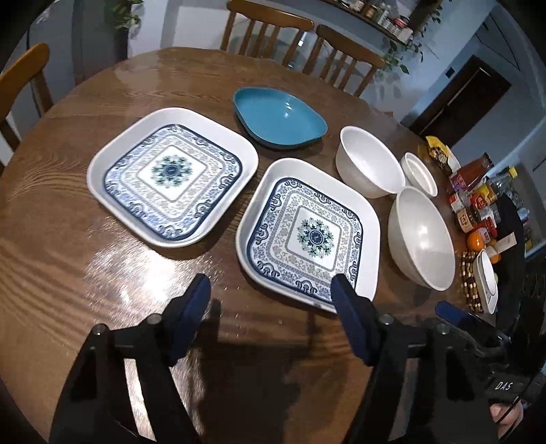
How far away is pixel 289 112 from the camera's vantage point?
0.299 m

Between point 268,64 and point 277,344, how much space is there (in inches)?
21.40

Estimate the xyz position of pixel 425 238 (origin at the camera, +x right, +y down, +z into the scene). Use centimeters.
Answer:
(22.7, 2.2, 25.6)

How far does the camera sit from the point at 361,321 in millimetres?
76

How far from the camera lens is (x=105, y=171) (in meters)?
0.157

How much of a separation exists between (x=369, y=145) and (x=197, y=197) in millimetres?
260

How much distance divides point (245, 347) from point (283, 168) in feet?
0.594

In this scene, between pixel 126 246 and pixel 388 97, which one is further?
pixel 388 97

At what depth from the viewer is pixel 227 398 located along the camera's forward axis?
4.62 inches

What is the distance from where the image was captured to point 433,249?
9.58 inches

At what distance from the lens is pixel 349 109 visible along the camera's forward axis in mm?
416

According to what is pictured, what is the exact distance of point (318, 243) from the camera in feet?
0.687

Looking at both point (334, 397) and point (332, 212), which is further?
point (332, 212)

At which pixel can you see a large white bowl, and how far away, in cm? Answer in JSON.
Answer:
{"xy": [423, 239], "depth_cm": 25.7}

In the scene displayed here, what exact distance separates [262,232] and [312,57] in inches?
43.13

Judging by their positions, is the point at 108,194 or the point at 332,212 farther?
the point at 332,212

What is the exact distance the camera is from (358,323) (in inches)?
3.04

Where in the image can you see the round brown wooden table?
(68,239)

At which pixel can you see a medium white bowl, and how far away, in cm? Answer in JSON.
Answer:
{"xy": [369, 167], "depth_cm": 29.8}

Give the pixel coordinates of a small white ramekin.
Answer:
(418, 174)

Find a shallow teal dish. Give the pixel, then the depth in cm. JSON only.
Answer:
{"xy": [280, 118], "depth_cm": 29.1}

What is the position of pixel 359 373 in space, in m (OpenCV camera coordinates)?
(0.086, 0.152, 0.159)
